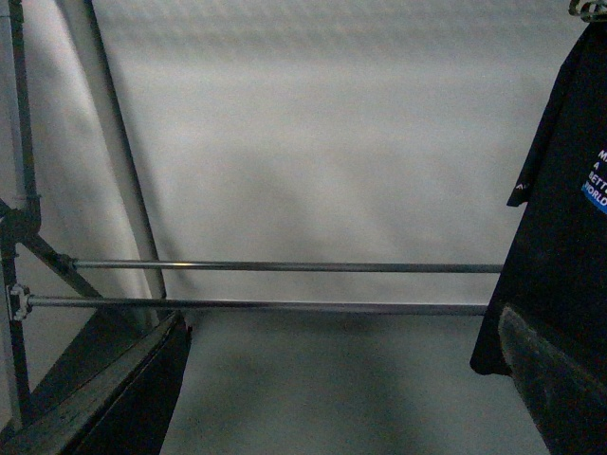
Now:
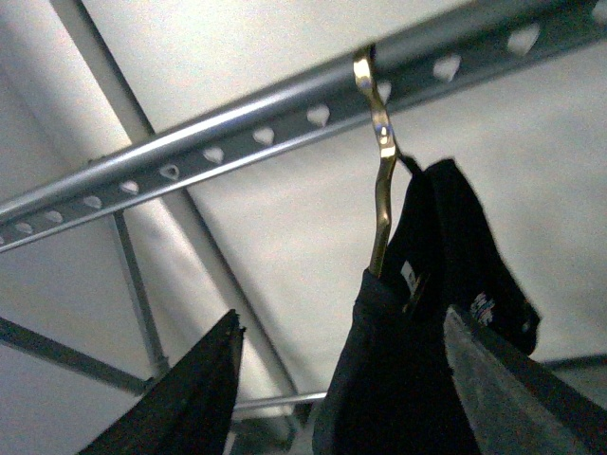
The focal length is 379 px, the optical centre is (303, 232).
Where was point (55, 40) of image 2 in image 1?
out of view
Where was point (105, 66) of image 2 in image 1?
out of view
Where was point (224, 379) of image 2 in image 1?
on the gripper
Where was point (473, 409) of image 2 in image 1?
on the gripper
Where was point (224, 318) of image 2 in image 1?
on the gripper
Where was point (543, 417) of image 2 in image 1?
on the gripper
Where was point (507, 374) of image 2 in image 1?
on the gripper
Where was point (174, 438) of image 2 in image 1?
on the gripper
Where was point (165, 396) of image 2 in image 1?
on the gripper
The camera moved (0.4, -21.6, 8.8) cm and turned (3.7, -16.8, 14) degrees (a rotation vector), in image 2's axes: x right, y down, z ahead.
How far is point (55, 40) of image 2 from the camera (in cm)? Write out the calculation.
Same point in image 1: out of view, so can't triangulate
Depth ≈ 82.8 cm
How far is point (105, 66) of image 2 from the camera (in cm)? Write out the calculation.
Same point in image 1: out of view, so can't triangulate
Depth ≈ 86.2 cm
